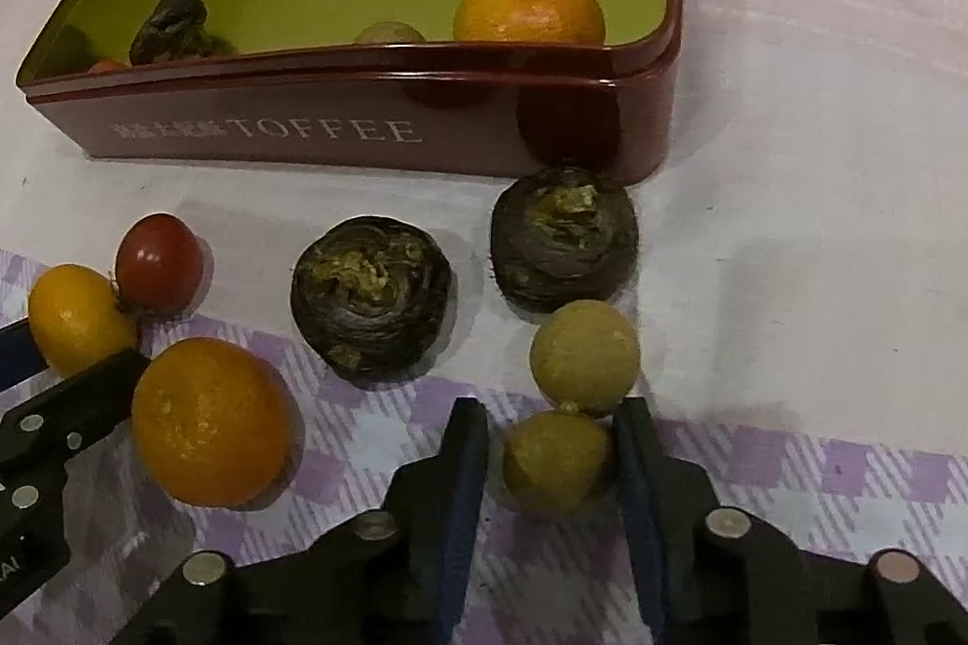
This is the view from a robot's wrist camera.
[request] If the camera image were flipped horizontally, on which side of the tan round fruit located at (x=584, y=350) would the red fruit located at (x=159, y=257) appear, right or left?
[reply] right
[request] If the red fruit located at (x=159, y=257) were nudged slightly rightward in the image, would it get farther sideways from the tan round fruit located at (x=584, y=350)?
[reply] no
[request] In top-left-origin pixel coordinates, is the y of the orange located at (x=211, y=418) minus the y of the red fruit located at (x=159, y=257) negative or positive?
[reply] positive
